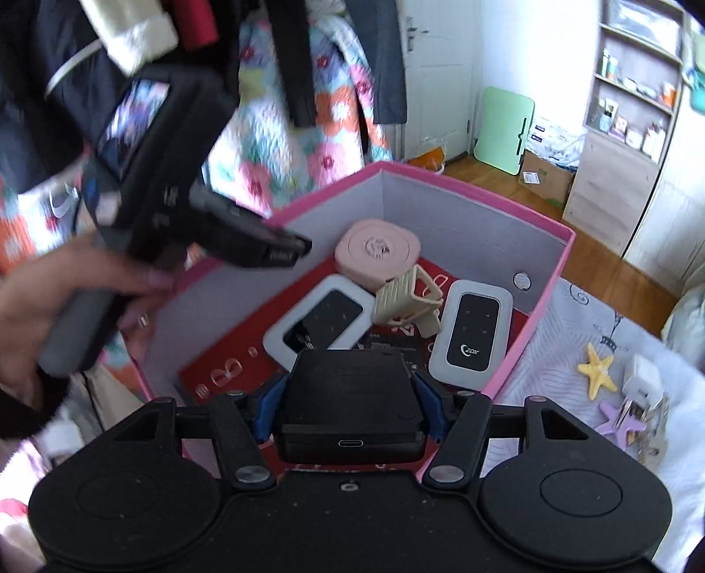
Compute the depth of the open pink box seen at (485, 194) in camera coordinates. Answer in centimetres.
24.9 cm.
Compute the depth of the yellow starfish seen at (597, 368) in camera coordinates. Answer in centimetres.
22.7 cm.
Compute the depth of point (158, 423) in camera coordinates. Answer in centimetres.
7.3 cm.
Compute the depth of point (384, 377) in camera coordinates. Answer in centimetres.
12.2 cm.
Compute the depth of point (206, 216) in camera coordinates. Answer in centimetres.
15.7 cm.
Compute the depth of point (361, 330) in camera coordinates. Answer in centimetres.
26.5 cm.
